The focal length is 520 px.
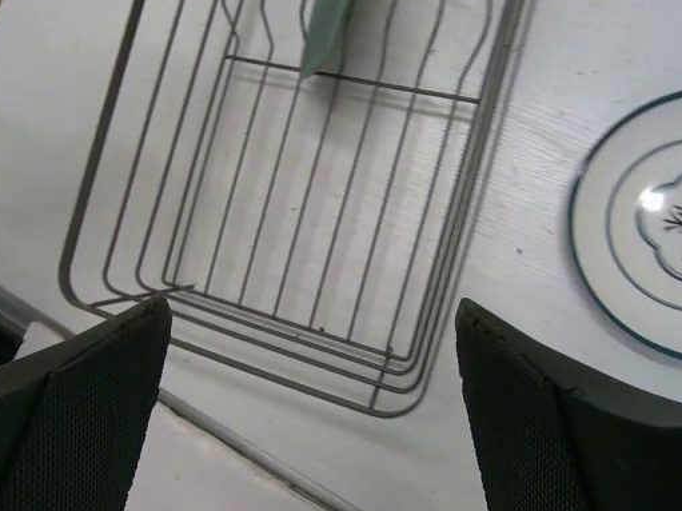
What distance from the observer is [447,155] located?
1.308 ft

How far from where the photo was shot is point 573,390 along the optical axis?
8.4 centimetres

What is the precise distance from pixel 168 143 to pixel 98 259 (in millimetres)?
123

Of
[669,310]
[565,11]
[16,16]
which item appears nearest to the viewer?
[669,310]

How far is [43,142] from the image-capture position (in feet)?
1.619

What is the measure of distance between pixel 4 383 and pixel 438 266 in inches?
13.21

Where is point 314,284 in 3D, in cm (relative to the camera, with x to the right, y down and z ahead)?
(-2.1, 2.3, 41.7)

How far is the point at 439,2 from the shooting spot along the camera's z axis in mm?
410

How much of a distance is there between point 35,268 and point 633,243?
50.5cm

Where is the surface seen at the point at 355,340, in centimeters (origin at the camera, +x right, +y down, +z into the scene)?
(1.1, 6.6, 40.5)

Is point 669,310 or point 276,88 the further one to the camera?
point 276,88

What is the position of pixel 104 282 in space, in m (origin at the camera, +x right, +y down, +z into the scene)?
(-0.212, 0.024, 0.463)

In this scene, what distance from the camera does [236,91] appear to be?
44.6 cm

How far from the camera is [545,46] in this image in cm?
38.8

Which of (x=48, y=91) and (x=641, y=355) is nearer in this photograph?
(x=641, y=355)

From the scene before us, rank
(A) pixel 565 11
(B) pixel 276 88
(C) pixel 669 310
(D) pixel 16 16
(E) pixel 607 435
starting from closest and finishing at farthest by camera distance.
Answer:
(E) pixel 607 435, (C) pixel 669 310, (A) pixel 565 11, (B) pixel 276 88, (D) pixel 16 16

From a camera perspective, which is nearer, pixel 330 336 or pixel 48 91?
pixel 330 336

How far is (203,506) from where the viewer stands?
421 millimetres

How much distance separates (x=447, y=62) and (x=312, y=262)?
0.188m

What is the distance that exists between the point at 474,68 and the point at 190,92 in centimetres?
24.2

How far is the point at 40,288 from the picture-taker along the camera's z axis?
0.482m

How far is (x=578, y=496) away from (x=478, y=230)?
0.324 metres

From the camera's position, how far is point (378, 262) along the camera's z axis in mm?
405
